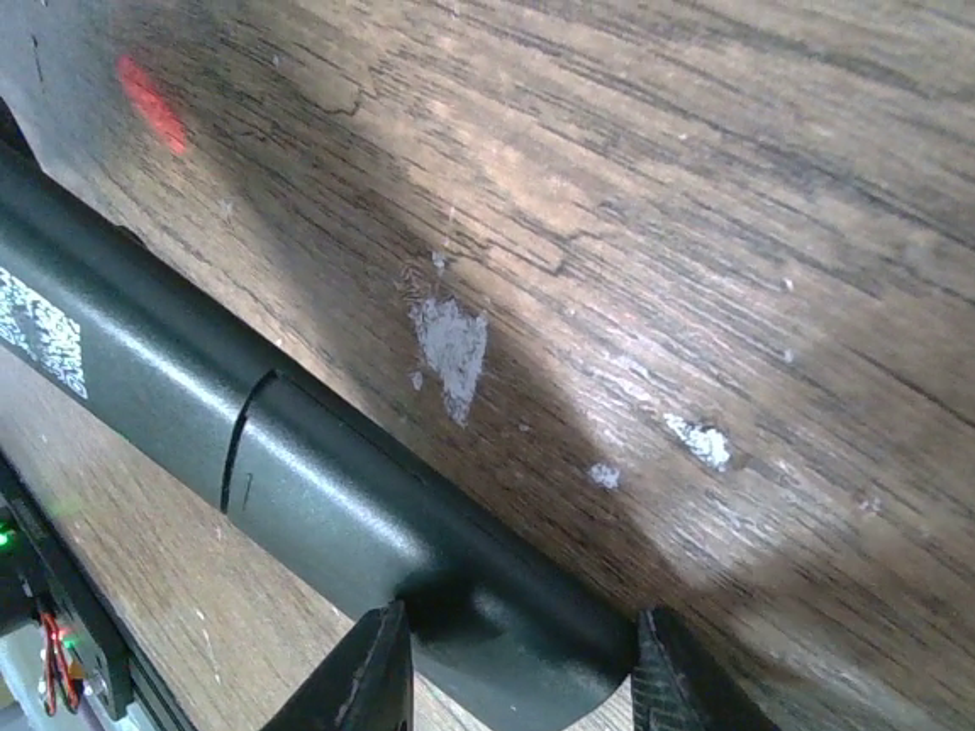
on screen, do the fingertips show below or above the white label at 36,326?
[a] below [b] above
[a] below
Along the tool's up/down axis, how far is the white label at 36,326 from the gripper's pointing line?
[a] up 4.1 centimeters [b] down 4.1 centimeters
[a] up 4.1 centimeters
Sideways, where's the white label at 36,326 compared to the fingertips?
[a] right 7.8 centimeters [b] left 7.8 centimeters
[b] left 7.8 centimeters
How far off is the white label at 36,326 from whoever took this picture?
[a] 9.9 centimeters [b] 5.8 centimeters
[a] 9.9 centimeters
